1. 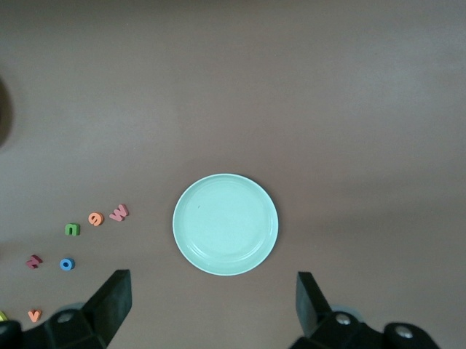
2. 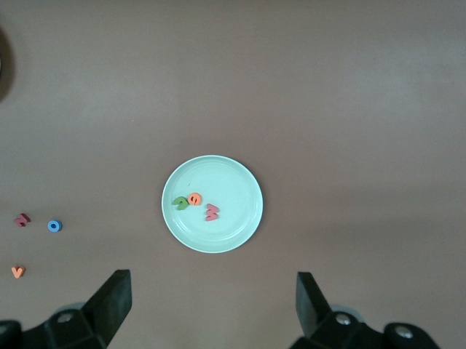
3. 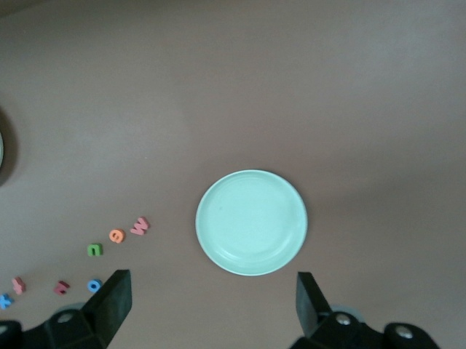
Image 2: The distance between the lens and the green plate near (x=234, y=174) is 22.0 inches.
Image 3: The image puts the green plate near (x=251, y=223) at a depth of 20.7 inches.
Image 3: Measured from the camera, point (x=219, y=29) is 19.1 inches away.
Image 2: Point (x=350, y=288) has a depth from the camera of 23.5 inches.
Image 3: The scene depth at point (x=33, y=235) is 21.7 inches.
